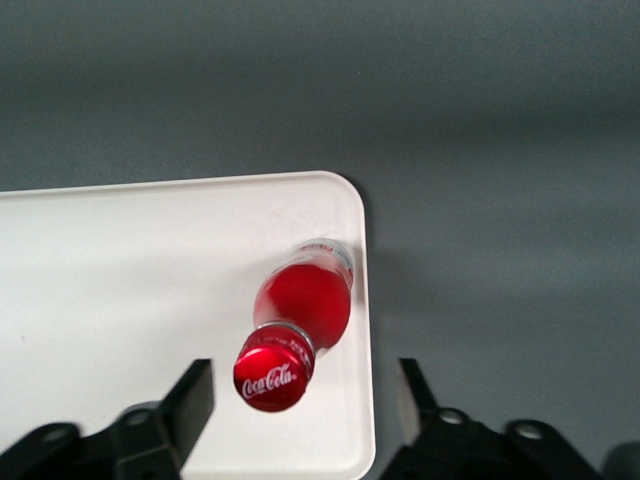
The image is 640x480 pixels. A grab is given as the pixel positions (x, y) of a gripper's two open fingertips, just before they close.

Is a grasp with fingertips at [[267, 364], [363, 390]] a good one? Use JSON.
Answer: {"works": false, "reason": "finger_hits_object"}

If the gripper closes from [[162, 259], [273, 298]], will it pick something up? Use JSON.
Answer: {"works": false, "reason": "finger_hits_object"}

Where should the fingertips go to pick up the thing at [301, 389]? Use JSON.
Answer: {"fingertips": [[227, 324], [337, 367]]}

